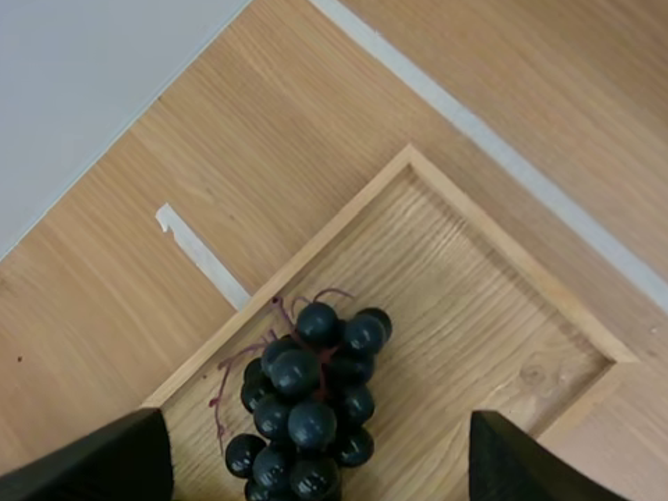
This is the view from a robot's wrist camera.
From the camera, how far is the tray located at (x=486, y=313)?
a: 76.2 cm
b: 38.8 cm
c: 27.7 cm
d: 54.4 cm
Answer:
c: 27.7 cm
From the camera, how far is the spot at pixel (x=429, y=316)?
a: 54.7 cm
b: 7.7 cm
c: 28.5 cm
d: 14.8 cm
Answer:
c: 28.5 cm
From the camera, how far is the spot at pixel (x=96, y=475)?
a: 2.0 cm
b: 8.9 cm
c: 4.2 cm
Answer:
b: 8.9 cm
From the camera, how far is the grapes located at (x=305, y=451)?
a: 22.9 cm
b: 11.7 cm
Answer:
a: 22.9 cm
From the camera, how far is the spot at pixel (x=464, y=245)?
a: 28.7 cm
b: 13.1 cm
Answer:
a: 28.7 cm
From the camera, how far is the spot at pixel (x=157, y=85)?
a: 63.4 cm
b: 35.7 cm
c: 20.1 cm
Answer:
b: 35.7 cm
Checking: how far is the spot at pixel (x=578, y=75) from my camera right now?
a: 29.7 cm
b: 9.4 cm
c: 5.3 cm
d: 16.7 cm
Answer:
a: 29.7 cm
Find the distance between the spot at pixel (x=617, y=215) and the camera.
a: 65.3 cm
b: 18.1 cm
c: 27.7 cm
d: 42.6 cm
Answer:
c: 27.7 cm
